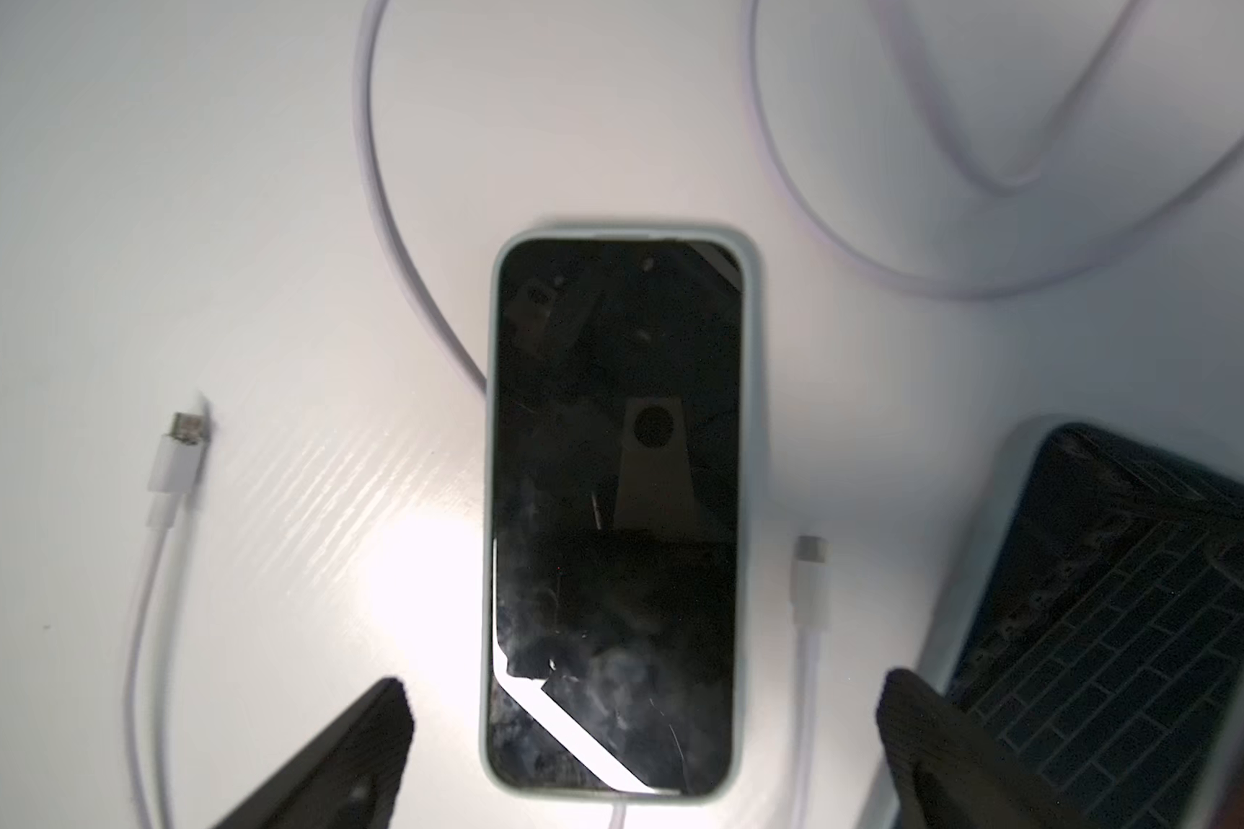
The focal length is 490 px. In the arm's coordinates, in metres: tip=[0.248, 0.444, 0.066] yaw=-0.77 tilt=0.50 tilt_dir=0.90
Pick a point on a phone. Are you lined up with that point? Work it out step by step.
Phone: pixel (615, 514)
Going straight down, the gripper lands at: (637, 601)
Offset right in the picture: about -0.007 m
Offset up in the picture: about 0.023 m
Picture right, in the arm's axes = (cos(yaw), sin(yaw)) = (cos(-0.77), sin(-0.77)) = (0.718, -0.696)
Picture up, in the arm's axes = (-sin(yaw), cos(yaw)) = (0.696, 0.718)
Move = offset right * picture right + offset up * picture up = -0.007 * (0.718, -0.696) + 0.023 * (0.696, 0.718) = (0.011, 0.021) m
Goal = tip + move = (0.248, 0.444) + (0.011, 0.021) = (0.259, 0.465) m
Length of the move = sqrt(0.011^2 + 0.021^2) = 0.024 m
Lined up (within 0.02 m)? 0.024 >= 0.02, so no
